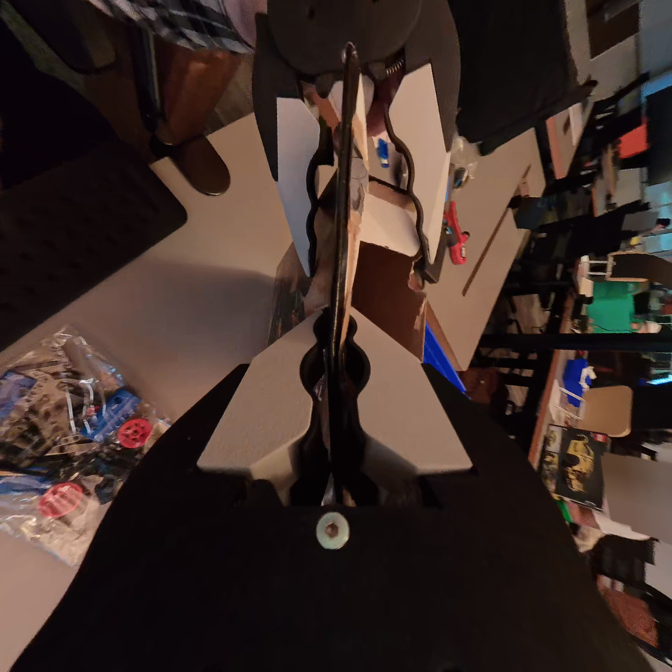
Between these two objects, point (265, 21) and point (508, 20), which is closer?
point (265, 21)

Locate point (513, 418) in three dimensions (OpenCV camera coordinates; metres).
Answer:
(1.354, 0.634, 2.161)

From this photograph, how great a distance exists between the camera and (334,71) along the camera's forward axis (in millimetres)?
144

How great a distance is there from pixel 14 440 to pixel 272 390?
0.36m

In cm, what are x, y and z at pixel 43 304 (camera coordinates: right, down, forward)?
(-28.6, -3.1, 27.4)

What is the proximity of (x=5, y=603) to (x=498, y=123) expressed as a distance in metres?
1.19

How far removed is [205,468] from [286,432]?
1.9cm

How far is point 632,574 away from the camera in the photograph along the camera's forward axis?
2.51 metres

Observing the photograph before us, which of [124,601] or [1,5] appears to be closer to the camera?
[124,601]

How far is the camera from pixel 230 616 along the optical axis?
40 millimetres

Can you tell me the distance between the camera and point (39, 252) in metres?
0.27

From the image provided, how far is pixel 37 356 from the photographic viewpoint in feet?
0.93

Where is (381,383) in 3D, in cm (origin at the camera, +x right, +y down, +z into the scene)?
(1.4, 1.5, 8.7)

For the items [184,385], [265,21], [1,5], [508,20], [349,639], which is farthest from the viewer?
[508,20]

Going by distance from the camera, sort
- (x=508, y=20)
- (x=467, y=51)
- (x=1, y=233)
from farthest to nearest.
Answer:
1. (x=467, y=51)
2. (x=508, y=20)
3. (x=1, y=233)

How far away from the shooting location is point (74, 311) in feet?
0.98

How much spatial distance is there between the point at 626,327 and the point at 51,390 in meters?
3.46

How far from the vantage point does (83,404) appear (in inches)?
11.99

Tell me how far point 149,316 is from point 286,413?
1.135 feet

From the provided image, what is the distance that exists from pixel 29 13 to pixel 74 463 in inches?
20.64

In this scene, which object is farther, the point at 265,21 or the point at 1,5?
the point at 1,5

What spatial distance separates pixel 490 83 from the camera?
0.71m

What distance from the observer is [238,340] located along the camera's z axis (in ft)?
1.36
